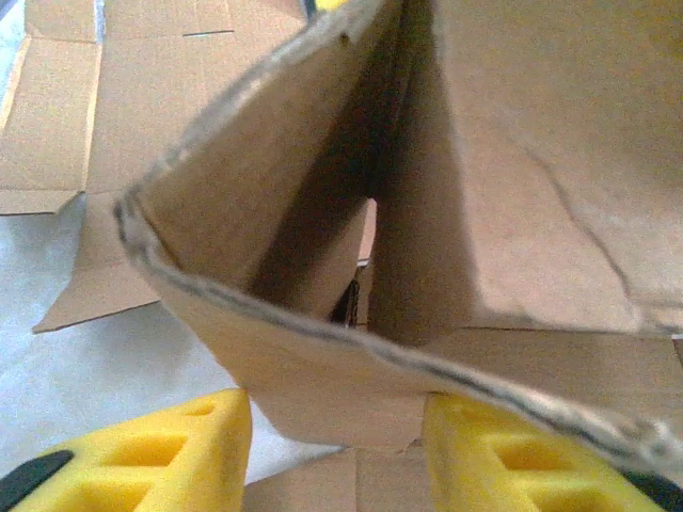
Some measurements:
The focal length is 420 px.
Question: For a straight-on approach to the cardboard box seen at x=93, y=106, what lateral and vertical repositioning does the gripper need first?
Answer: Adjust 15.7 centimetres left and 4.3 centimetres up.

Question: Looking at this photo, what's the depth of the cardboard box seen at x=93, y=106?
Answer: Approximately 26.6 centimetres.

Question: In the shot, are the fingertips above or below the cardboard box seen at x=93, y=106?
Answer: The fingertips appear below the cardboard box seen at x=93, y=106 in the shot.

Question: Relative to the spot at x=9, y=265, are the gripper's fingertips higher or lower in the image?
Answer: The gripper's fingertips are lower in the image.

